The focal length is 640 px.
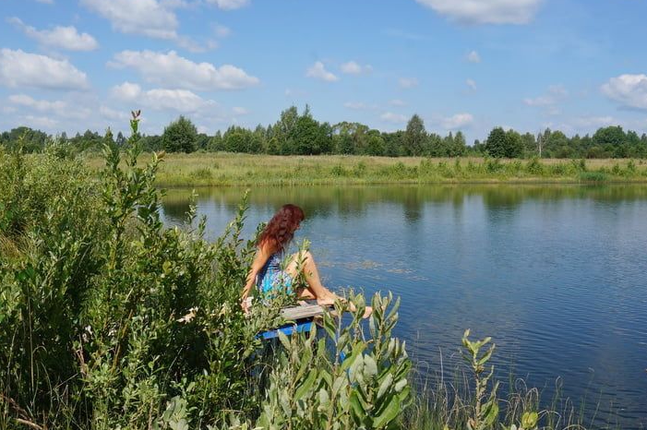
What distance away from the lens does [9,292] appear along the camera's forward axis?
356cm

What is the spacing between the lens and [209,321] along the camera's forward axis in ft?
12.6

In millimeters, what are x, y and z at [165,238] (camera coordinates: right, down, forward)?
(-915, 136, 3677)

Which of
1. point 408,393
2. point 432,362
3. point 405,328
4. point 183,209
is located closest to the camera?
point 408,393

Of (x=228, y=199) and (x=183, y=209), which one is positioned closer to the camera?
(x=183, y=209)

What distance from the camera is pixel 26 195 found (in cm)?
1076

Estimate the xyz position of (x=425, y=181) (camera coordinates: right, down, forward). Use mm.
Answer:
(8883, -2958, 56384)

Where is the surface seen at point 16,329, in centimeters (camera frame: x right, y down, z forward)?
(-170, 63, 349)

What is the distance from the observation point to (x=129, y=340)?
10.8 feet

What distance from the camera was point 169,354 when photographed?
3.76 m

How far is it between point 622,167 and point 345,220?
4464 centimetres

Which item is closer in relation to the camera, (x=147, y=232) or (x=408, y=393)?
(x=408, y=393)

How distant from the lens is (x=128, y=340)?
3427 mm

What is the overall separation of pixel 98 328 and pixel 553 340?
905 cm

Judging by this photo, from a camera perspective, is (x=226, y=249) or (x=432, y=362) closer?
(x=226, y=249)

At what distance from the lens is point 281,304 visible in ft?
11.9

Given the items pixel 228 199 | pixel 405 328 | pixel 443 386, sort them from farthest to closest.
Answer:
pixel 228 199 > pixel 405 328 > pixel 443 386

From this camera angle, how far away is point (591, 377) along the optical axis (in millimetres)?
9038

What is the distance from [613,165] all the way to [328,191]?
33.6 m

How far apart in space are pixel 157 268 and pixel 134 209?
0.35m

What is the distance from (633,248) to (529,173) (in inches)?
1634

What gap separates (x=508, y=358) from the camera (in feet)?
31.7

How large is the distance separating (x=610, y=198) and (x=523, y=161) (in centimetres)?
2529
